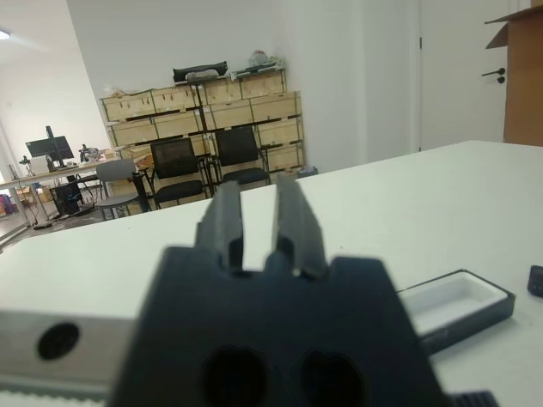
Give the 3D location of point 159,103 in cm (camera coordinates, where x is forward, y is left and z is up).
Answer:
(261.2, 117.9, 105.5)

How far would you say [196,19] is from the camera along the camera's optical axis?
257.8 cm

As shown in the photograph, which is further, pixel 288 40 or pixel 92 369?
pixel 288 40

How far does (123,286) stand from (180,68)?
2870 mm

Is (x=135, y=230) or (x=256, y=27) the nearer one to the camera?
(x=135, y=230)

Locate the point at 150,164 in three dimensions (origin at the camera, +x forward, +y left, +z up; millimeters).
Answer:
(2616, 1277, 415)

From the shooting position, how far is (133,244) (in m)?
0.457

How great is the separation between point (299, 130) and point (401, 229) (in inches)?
105.00

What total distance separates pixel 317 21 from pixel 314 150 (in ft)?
4.078

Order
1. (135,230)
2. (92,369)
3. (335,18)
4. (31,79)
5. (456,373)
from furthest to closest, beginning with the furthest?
(31,79)
(335,18)
(135,230)
(456,373)
(92,369)

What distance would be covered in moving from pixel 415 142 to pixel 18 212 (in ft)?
18.819

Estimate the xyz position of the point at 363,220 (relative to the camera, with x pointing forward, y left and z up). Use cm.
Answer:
(42.2, -15.0, -2.7)

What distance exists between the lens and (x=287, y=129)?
286.3cm

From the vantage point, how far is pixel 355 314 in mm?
56

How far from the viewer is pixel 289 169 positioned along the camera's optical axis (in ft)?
10.022

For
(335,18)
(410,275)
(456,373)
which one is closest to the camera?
(456,373)

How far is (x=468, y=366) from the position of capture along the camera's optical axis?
7.42 inches

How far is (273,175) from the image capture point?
309.1 centimetres

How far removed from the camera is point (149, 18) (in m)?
2.456

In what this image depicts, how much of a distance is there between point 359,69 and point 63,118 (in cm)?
418.5

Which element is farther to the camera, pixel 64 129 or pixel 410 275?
pixel 64 129

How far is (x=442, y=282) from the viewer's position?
0.237m

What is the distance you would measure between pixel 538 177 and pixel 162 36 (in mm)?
3101
